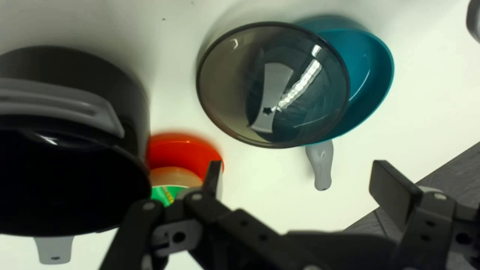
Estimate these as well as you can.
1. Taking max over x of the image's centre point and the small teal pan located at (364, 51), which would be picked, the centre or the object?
the object
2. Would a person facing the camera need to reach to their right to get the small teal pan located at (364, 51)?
no
